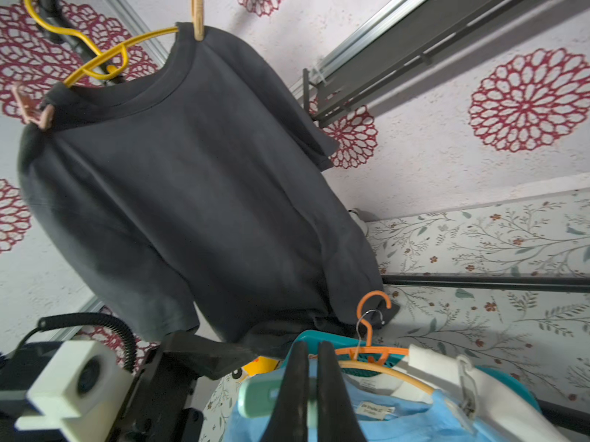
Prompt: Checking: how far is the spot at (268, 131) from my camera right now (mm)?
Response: 449 millimeters.

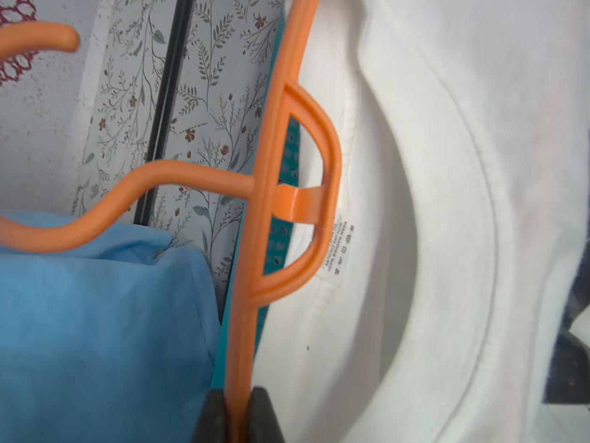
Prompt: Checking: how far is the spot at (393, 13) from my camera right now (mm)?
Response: 113 millimeters.

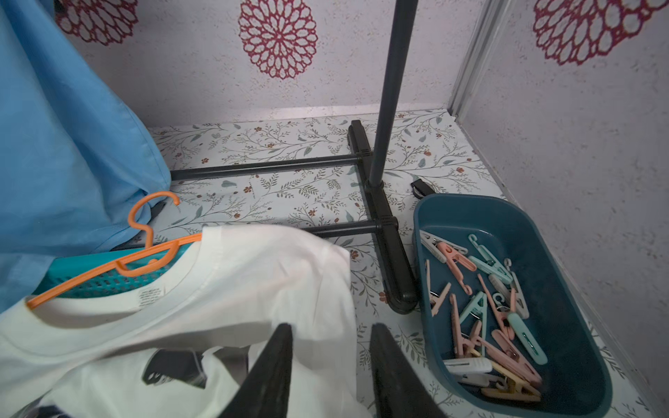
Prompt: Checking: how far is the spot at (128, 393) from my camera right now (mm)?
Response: 162 millimeters.

